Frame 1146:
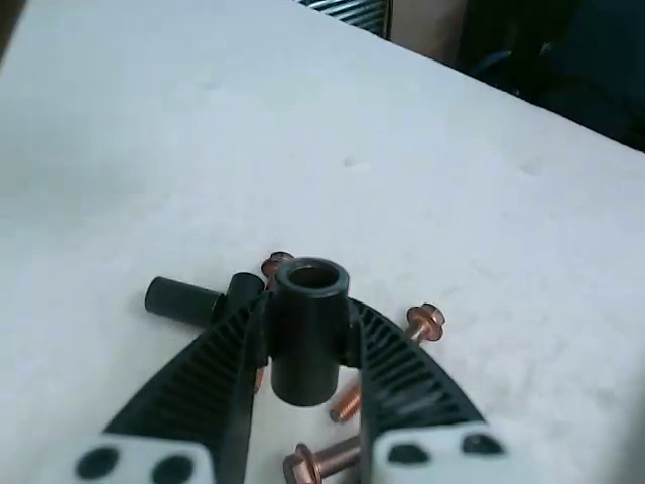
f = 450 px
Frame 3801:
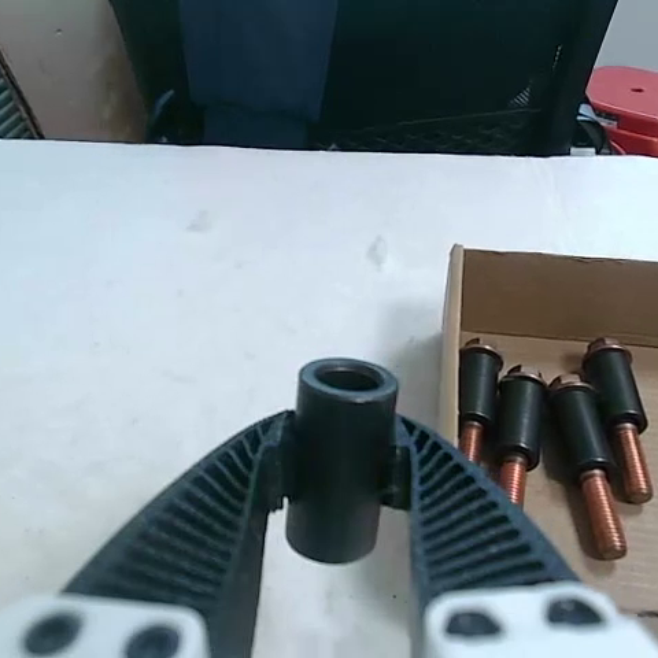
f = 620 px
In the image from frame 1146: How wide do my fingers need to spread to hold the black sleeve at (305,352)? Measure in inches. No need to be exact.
1
